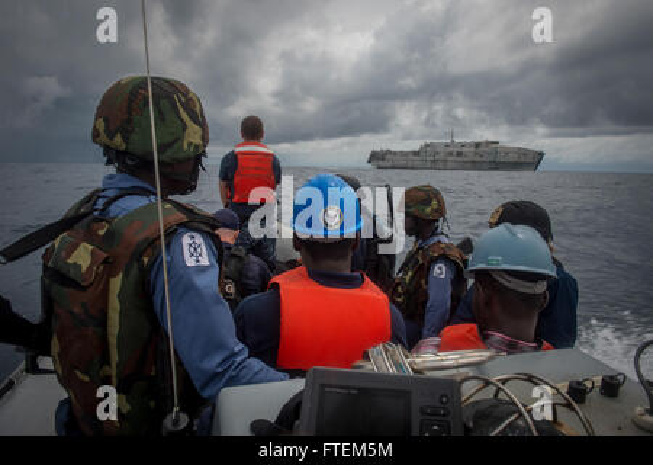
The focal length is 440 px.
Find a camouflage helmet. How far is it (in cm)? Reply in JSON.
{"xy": [167, 119], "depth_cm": 111.3}
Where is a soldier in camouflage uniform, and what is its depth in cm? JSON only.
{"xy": [132, 279], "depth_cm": 96.7}
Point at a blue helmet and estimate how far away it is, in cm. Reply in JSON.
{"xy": [512, 252], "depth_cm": 128.4}
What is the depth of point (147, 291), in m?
0.990
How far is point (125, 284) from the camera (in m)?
0.972
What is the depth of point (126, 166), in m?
1.144
